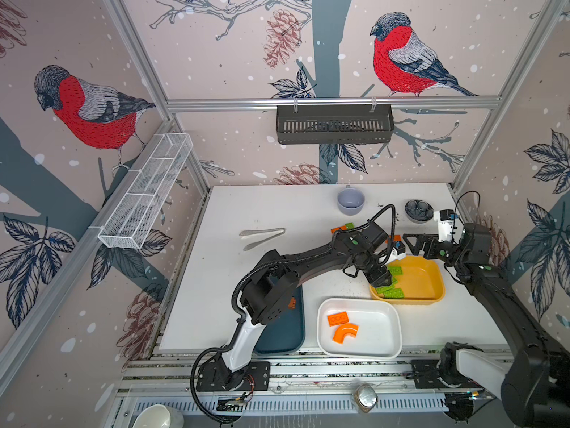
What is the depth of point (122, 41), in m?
0.787
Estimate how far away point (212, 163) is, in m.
1.197
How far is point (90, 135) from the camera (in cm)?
67.6
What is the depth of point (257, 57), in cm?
87.9
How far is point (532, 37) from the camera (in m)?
0.804
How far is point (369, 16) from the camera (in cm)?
80.0
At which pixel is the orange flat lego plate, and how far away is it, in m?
(341, 317), 0.849 m
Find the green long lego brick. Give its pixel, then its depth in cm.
(397, 292), 89.8 cm
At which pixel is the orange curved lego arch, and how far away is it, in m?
(350, 329), 0.825 m
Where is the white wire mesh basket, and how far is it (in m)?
(144, 201), 0.776 m
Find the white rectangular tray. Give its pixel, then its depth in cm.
(350, 327), 82.7 cm
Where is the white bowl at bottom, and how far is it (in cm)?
(150, 420), 65.6 cm
